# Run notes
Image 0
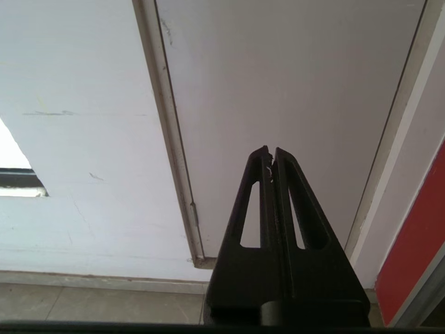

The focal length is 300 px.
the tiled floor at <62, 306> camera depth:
46.9 inches
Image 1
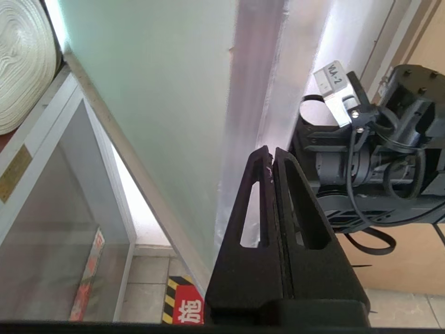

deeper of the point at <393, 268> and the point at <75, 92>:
the point at <393, 268>
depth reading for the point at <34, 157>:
20.0 inches
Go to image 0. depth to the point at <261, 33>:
22.7 inches
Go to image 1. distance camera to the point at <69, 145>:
24.5 inches
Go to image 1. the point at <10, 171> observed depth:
17.9 inches
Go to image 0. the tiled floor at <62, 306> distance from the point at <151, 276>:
14.4 inches
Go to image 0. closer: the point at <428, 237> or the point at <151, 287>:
the point at <428, 237>
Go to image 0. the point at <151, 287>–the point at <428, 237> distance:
37.7 inches
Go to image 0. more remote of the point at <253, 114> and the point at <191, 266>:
the point at <191, 266>
